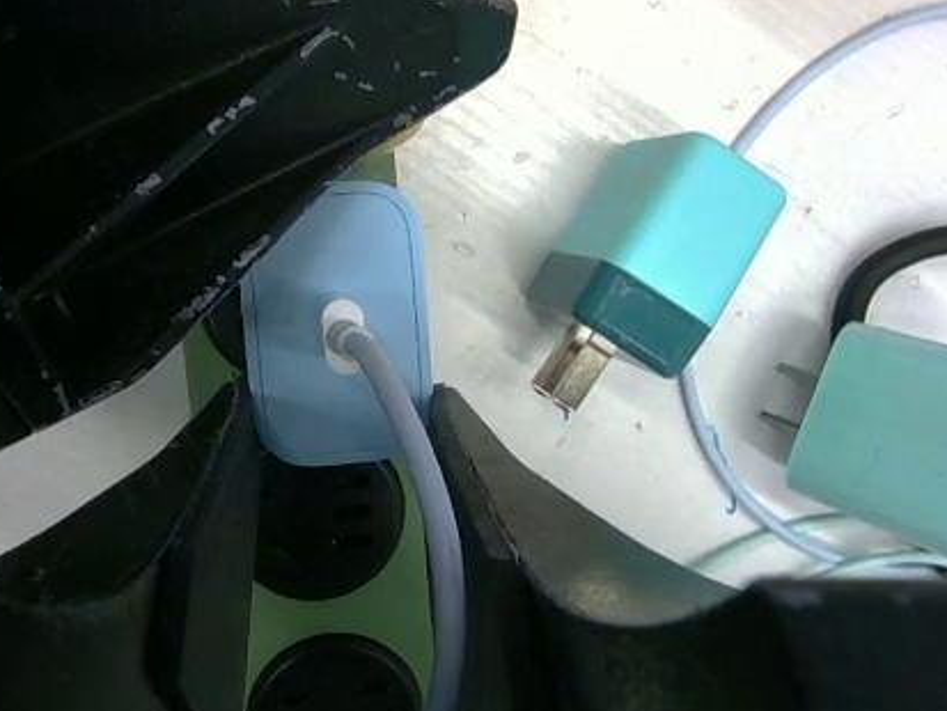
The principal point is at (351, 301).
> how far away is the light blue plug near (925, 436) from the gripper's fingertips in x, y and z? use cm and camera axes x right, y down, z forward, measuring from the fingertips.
(11.9, 1.0, 3.3)
